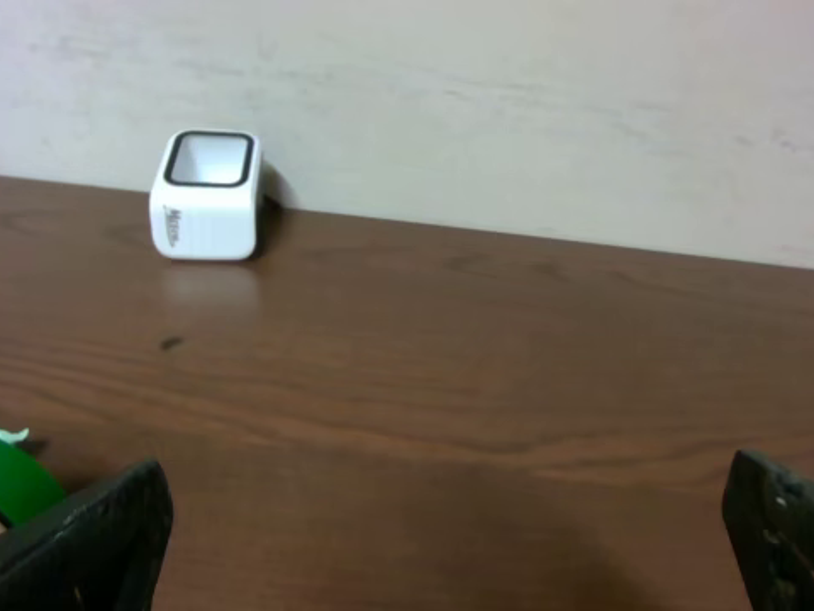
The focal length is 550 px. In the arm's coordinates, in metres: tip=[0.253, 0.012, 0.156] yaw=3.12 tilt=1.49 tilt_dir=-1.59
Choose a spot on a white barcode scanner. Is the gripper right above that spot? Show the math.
White barcode scanner: at (202, 197)
Going straight down, the gripper lands: below the image
Error right in the image ≈ -0.198 m
Error up in the image ≈ 0.384 m
Image right, in the arm's axes = (cos(yaw), sin(yaw)) = (cos(3.12), sin(3.12)) = (-1.000, 0.022)
Image up, in the arm's axes = (-sin(yaw), cos(yaw)) = (-0.022, -1.000)
Move = error right × image right + error up × image up = -0.198 × (-1.000, 0.022) + 0.384 × (-0.022, -1.000) = (0.190, -0.388) m
Goal = tip + move = (0.253, 0.012) + (0.190, -0.388) = (0.443, -0.376) m
Distance to move = √(0.190² + (-0.388)²) = 0.432 m
Lined up (within 0.02 m)? 0.432 ≥ 0.02, so no
